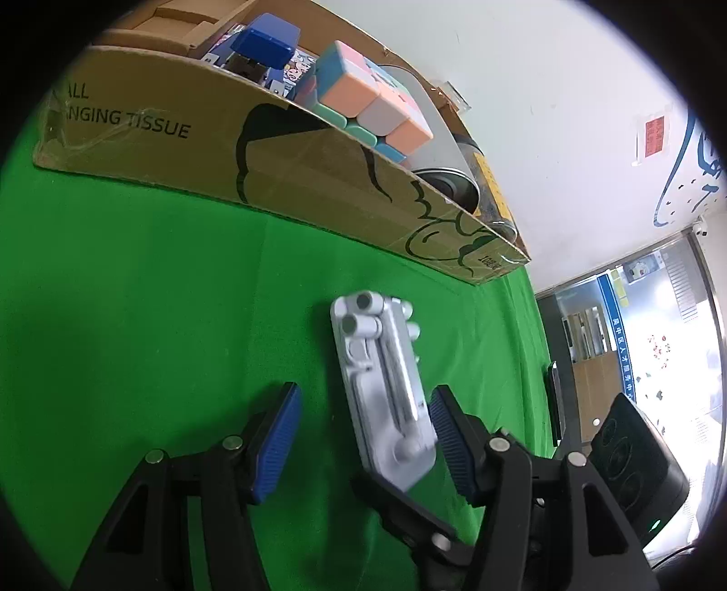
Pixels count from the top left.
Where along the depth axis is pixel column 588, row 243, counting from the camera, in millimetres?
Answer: It's 1224 millimetres away.
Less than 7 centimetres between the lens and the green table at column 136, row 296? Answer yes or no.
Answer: No.
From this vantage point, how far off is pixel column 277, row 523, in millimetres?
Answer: It's roughly 106 millimetres from the lens.
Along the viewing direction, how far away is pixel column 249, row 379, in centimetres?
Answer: 12.5 centimetres from the camera.
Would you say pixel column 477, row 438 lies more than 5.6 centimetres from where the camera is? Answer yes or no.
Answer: Yes.
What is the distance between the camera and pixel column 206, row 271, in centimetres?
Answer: 12.2 centimetres from the camera.
